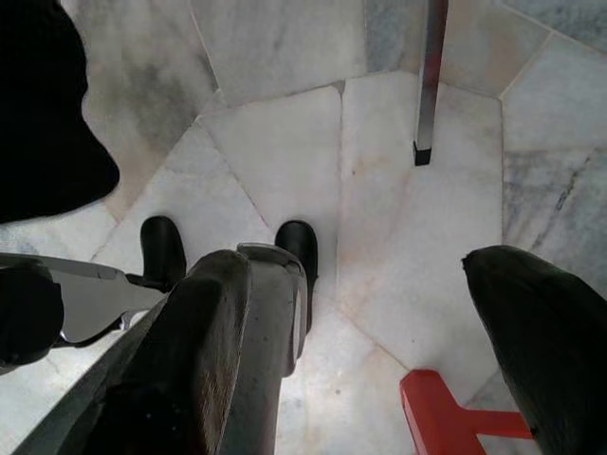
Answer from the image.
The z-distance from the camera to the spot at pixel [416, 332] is 61.8 cm.
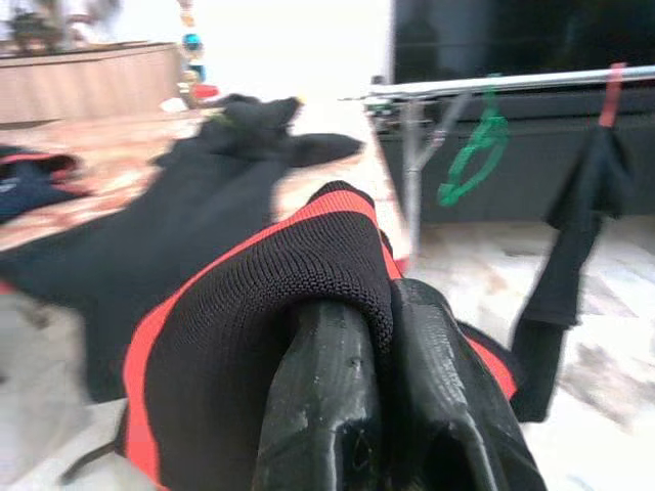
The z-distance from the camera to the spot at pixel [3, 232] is 44.3 cm.
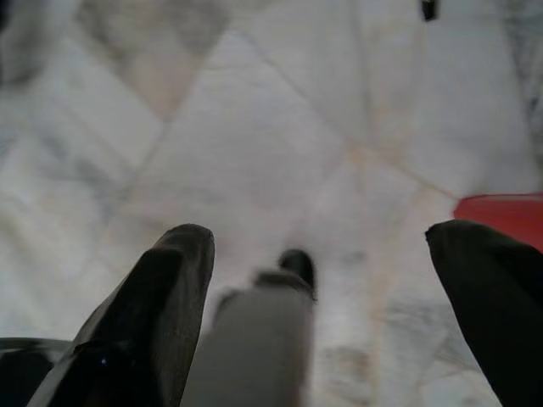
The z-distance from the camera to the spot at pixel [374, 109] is 61.7 cm.
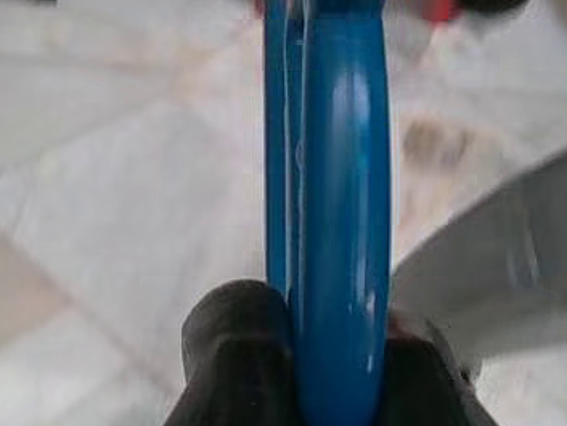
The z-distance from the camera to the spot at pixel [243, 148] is 95.0 cm.
